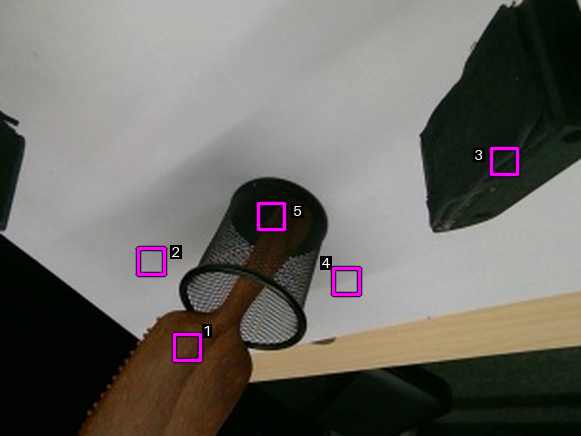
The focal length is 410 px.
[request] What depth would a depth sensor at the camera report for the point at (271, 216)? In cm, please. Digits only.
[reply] 29
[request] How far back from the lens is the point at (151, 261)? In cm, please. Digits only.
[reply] 44
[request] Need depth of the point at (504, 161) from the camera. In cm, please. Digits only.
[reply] 7
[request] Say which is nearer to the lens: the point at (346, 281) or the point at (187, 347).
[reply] point at (187, 347)
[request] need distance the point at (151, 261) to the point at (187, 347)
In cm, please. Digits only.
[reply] 18
